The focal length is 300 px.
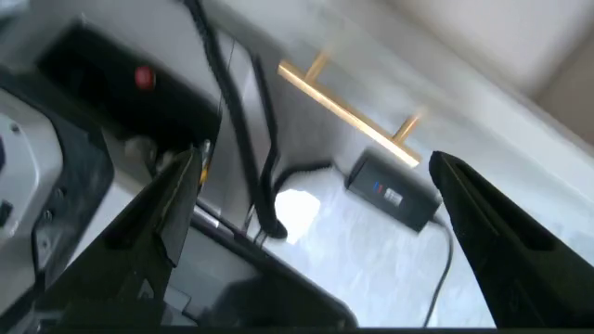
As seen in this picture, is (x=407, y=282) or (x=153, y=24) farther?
(x=407, y=282)

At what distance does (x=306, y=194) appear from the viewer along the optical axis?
2.323 feet

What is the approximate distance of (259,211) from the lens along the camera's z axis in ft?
1.60

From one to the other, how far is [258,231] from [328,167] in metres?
0.25

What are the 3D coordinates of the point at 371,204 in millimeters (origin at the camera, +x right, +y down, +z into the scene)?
(174, 84, 692)

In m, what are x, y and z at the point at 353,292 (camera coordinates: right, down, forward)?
(0.146, 0.317, 0.769)

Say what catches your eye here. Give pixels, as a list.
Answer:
- gold handle (348, 110)

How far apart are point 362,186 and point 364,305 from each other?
1.082 feet

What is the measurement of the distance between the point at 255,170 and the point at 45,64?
1.162 ft

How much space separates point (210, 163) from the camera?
18.46 inches

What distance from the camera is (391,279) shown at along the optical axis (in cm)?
74.8

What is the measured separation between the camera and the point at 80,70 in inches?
18.34

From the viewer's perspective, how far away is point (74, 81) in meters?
0.47

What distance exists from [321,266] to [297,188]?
0.21 meters

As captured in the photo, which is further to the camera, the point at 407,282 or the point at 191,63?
the point at 407,282

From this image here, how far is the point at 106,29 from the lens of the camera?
448mm

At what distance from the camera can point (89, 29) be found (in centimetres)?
45.0

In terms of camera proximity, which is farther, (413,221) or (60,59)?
(413,221)
